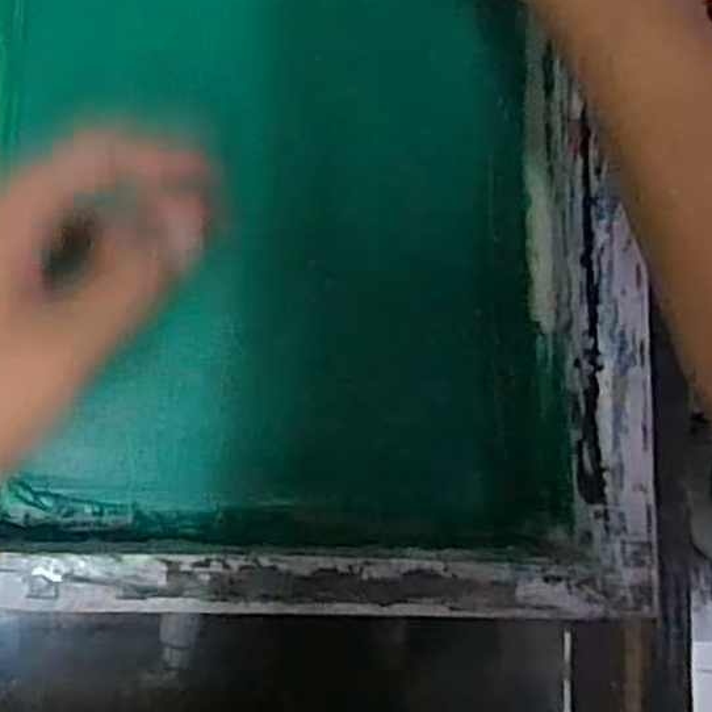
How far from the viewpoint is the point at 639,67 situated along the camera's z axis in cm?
30.5

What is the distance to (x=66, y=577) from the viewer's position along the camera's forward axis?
0.35 m

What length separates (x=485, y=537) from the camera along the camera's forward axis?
43.5cm

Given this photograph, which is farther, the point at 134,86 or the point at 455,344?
the point at 455,344

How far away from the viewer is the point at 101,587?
35.1 cm

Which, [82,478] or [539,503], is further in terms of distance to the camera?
[539,503]

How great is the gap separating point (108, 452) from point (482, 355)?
7.66 inches

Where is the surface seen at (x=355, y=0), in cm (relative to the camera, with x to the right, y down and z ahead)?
(-0.1, -18.4, 41.6)

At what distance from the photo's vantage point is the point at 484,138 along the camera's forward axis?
43.8 cm

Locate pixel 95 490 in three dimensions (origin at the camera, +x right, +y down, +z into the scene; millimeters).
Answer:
(-123, 63, 384)

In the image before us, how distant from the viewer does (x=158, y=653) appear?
1.587ft

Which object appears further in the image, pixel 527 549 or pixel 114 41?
pixel 527 549

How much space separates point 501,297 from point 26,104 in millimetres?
259

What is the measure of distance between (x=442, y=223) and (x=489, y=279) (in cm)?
3.7

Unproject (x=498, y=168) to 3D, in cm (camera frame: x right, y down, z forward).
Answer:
(7.1, -9.9, 44.2)

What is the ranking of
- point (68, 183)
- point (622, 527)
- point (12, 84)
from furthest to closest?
point (622, 527)
point (12, 84)
point (68, 183)

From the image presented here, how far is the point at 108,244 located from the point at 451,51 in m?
0.26

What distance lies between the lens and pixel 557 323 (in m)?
0.45

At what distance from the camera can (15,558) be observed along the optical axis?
34.0 cm

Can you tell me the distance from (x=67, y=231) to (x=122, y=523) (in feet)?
0.65

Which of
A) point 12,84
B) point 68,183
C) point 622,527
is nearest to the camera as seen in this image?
point 68,183

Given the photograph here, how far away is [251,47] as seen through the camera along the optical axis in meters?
0.41

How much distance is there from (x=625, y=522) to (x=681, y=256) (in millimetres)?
160
